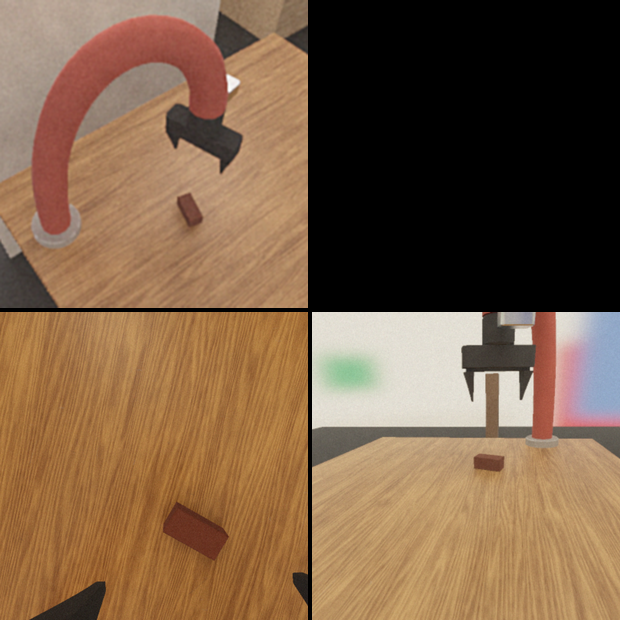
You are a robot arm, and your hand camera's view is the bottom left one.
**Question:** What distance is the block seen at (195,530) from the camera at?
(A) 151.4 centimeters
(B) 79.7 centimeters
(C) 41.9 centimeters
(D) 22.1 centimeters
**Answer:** D

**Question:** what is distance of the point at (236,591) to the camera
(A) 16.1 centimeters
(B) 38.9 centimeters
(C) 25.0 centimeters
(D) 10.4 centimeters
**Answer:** C

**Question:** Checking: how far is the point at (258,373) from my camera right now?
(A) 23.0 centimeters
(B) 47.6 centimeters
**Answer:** A

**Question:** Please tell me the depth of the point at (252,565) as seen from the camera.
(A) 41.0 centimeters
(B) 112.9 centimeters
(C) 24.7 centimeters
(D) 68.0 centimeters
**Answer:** C

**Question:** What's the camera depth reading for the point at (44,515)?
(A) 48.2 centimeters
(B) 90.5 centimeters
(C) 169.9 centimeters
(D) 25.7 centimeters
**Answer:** D

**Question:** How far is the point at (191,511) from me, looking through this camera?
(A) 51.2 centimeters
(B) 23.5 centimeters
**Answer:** B

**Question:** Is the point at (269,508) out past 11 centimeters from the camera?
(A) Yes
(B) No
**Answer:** A

